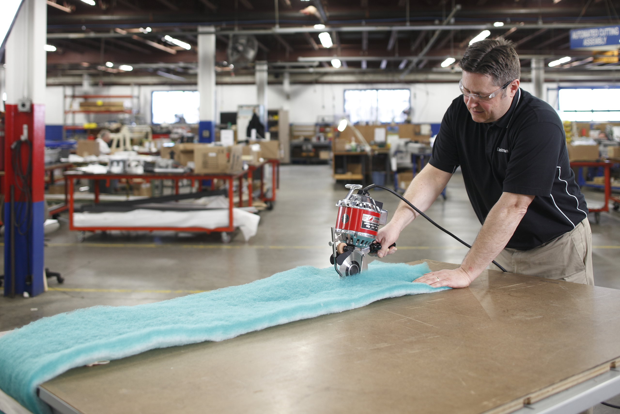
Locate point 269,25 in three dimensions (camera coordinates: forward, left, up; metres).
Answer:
(9.28, 0.78, 3.50)

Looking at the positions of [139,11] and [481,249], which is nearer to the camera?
[481,249]

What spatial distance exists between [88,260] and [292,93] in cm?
1496

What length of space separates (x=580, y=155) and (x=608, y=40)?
1838mm

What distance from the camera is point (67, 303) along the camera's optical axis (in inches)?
127

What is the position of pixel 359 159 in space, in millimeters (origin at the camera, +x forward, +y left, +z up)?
(11328, -1156, 1125)

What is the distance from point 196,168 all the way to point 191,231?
739 mm

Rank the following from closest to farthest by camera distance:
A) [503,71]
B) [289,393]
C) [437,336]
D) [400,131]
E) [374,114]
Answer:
[289,393]
[437,336]
[503,71]
[400,131]
[374,114]

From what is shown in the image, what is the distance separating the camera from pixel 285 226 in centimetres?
607

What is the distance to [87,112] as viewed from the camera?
17.4 m

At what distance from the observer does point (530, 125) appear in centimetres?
141

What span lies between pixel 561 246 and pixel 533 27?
28.3 ft

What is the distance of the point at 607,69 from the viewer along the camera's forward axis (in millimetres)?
15594

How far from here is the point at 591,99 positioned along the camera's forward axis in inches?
688

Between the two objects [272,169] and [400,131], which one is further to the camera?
[400,131]

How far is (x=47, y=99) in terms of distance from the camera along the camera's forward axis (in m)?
18.4

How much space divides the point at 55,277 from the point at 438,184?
3.26 meters

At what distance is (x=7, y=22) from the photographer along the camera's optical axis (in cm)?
219

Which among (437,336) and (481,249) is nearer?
(437,336)

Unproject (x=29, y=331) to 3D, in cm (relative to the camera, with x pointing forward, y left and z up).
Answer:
(103, 60, -27)

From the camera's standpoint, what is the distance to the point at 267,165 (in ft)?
41.9

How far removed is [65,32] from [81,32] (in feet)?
1.07

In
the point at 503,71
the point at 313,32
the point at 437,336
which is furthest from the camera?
the point at 313,32
